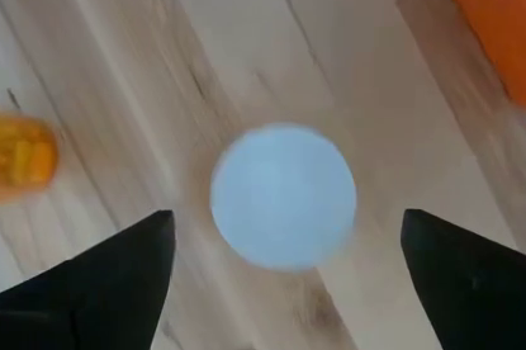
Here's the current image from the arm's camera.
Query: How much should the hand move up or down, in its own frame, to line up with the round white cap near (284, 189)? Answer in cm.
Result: up 0.3
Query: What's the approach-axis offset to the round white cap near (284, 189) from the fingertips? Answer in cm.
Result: 1.9
